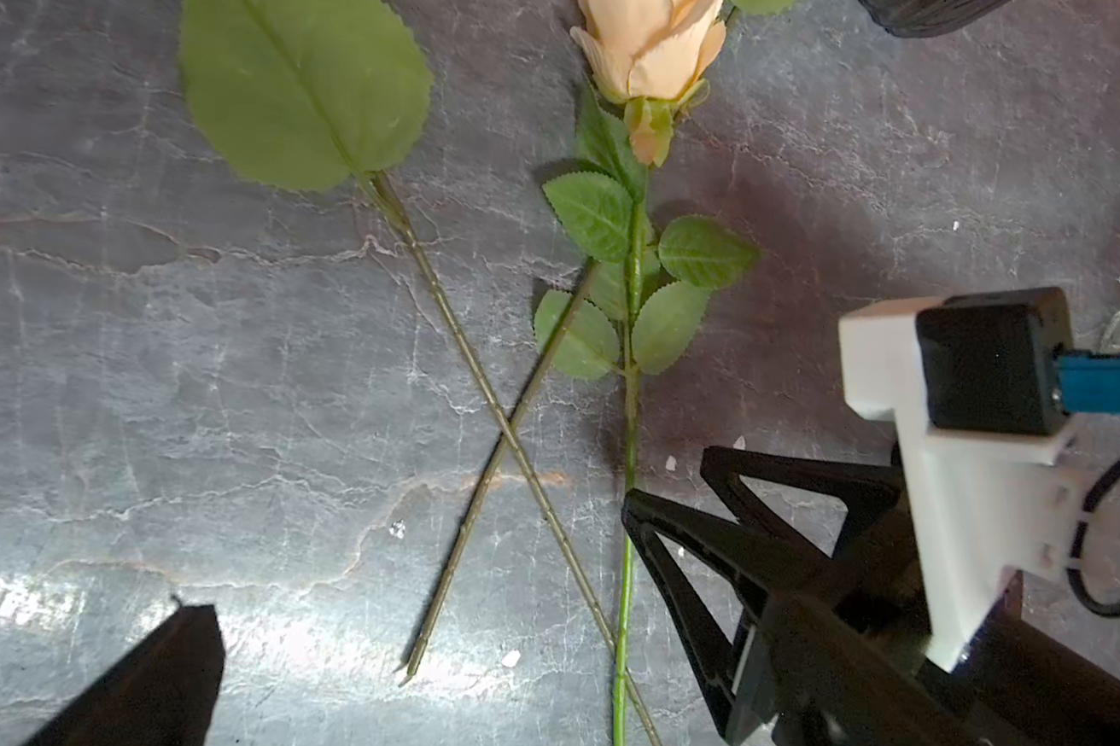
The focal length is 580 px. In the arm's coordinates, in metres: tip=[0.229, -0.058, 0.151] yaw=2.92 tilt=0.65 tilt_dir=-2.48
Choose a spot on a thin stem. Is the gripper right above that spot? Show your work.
Thin stem: pixel (442, 301)
Where the gripper would land: (337, 448)
Gap right in the picture ~ 0.042 m
Gap up in the picture ~ 0.054 m
Picture right, in the arm's axes = (cos(yaw), sin(yaw)) = (cos(2.92), sin(2.92)) = (-0.976, 0.220)
Picture up, in the arm's axes = (-sin(yaw), cos(yaw)) = (-0.220, -0.976)
Move = gap right * picture right + gap up * picture up = 0.042 * (-0.976, 0.220) + 0.054 * (-0.220, -0.976) = (-0.053, -0.043) m
New position = tip + move = (0.229, -0.058) + (-0.053, -0.043) = (0.176, -0.101) m
Distance to move = sqrt((-0.053)**2 + (-0.043)**2) = 0.068 m
Lined up (within 0.02 m)? 0.068 >= 0.02, so no
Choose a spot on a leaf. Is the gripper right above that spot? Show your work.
Leaf: pixel (306, 70)
Where the gripper would land: (337, 448)
Gap right in the picture ~ -0.020 m
Gap up in the picture ~ 0.115 m
Picture right, in the arm's axes = (cos(yaw), sin(yaw)) = (cos(2.92), sin(2.92)) = (-0.976, 0.220)
Picture up, in the arm's axes = (-sin(yaw), cos(yaw)) = (-0.220, -0.976)
Move = gap right * picture right + gap up * picture up = -0.020 * (-0.976, 0.220) + 0.115 * (-0.220, -0.976) = (-0.006, -0.117) m
New position = tip + move = (0.229, -0.058) + (-0.006, -0.117) = (0.223, -0.175) m
Distance to move = sqrt((-0.006)**2 + (-0.117)**2) = 0.117 m
Lined up (within 0.02 m)? 0.117 >= 0.02, so no
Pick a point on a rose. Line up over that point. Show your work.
Rose: pixel (652, 38)
Where the gripper would land: (337, 448)
Gap right in the picture ~ 0.118 m
Gap up in the picture ~ 0.154 m
Picture right, in the arm's axes = (cos(yaw), sin(yaw)) = (cos(2.92), sin(2.92)) = (-0.976, 0.220)
Picture up, in the arm's axes = (-sin(yaw), cos(yaw)) = (-0.220, -0.976)
Move = gap right * picture right + gap up * picture up = 0.118 * (-0.976, 0.220) + 0.154 * (-0.220, -0.976) = (-0.149, -0.124) m
New position = tip + move = (0.229, -0.058) + (-0.149, -0.124) = (0.080, -0.182) m
Distance to move = sqrt((-0.149)**2 + (-0.124)**2) = 0.194 m
Lined up already (within 0.02 m)? 0.194 >= 0.02, so no
